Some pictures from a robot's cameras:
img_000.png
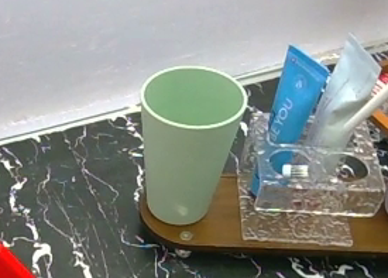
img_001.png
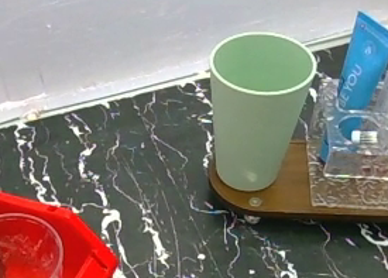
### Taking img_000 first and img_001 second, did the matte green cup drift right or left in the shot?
Right.

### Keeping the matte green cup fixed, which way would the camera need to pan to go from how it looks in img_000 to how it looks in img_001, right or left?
Left.

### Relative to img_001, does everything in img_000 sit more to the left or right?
Left.

